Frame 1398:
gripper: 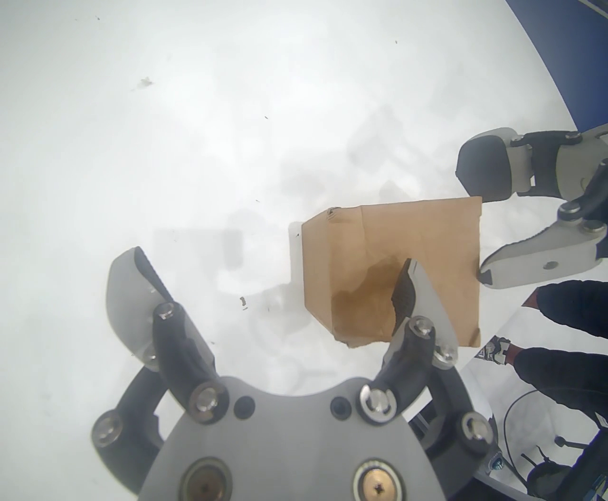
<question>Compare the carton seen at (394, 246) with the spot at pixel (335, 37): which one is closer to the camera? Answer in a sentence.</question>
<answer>That would be the carton seen at (394, 246).</answer>
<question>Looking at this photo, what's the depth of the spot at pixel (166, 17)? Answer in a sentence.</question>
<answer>That's 189 mm.</answer>
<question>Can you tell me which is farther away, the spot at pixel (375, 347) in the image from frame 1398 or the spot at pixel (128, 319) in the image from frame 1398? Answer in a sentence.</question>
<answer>The spot at pixel (375, 347) in the image from frame 1398 is further away.</answer>
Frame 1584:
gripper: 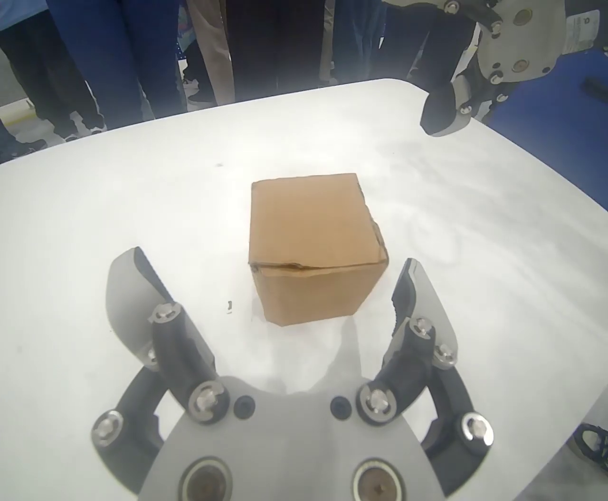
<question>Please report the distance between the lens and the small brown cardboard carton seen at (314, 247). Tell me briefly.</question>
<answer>Looks like 131 mm.</answer>
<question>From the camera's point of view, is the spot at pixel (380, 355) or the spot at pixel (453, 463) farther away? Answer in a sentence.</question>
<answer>My answer is the spot at pixel (380, 355).</answer>
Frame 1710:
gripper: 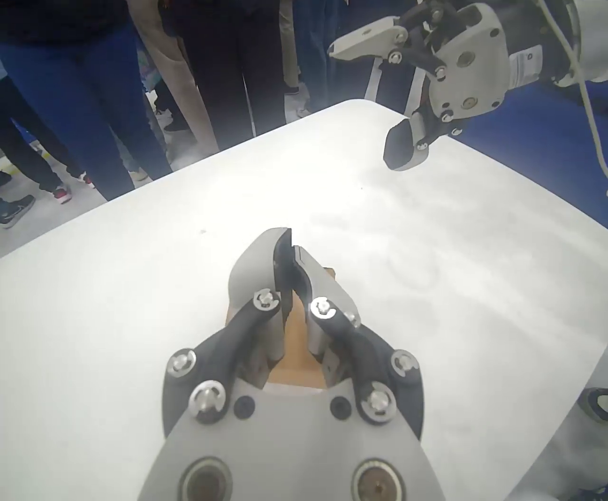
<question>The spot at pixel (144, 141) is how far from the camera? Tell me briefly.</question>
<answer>Roughly 985 mm.</answer>
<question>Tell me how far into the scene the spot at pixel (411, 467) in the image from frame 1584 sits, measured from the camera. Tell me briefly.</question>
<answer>Roughly 47 mm from the viewpoint.</answer>
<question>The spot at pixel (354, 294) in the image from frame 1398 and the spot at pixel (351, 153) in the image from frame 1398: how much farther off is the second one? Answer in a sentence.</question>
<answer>The spot at pixel (351, 153) in the image from frame 1398 is farther by 89 mm.</answer>
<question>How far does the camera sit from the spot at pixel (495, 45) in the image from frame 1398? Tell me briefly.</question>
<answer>Depth: 258 mm.</answer>
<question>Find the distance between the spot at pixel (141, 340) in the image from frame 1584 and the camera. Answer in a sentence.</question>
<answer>It's about 74 mm away.</answer>
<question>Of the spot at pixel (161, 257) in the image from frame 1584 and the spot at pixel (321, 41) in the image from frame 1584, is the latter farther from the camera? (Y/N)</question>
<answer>Y</answer>
